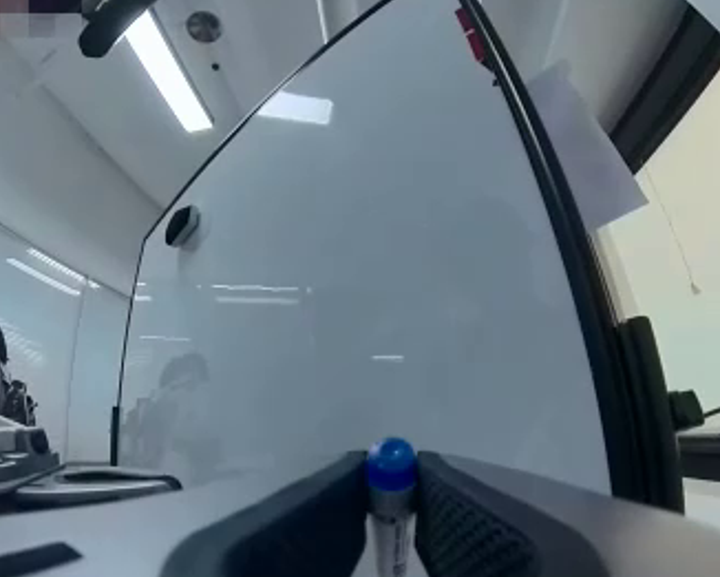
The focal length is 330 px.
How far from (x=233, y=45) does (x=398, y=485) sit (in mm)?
2721

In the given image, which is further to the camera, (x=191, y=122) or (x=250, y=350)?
(x=191, y=122)

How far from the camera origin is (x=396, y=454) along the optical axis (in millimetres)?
99

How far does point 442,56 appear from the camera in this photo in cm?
33.4

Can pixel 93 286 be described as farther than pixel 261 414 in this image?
Yes

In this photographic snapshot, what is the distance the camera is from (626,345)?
16.0 centimetres

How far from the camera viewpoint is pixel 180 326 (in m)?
0.649

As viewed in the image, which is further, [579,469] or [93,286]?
[93,286]

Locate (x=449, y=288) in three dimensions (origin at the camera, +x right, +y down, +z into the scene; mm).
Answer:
(72, 0, 262)

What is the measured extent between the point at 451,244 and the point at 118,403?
115.7 centimetres

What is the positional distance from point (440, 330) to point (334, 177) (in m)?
0.247

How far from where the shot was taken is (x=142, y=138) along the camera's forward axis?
2.716 m

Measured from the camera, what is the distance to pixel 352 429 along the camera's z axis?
29.4 cm

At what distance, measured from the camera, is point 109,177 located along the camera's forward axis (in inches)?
118.99

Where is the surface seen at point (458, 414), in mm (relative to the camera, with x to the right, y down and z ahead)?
(72, 94, 231)

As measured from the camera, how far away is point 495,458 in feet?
0.669

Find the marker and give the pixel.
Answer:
(389, 525)

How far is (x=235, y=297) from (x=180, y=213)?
14.28 inches
